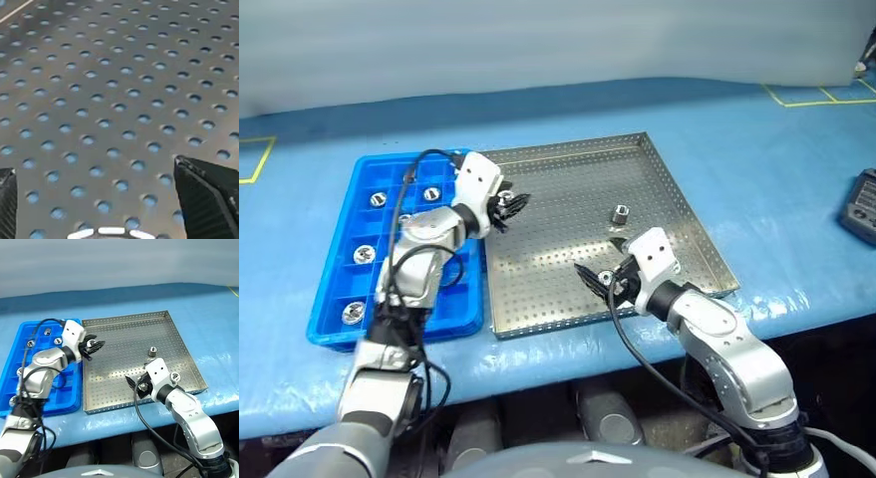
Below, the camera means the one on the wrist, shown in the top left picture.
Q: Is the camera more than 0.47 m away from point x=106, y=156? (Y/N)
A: N.
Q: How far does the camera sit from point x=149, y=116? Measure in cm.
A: ~27.2 cm.
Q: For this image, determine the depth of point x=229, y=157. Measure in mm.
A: ~252 mm.
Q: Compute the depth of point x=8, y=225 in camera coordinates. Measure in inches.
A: ~3.4 in.
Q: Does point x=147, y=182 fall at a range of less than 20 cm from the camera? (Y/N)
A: N.
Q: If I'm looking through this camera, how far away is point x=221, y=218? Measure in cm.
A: ~8.0 cm.
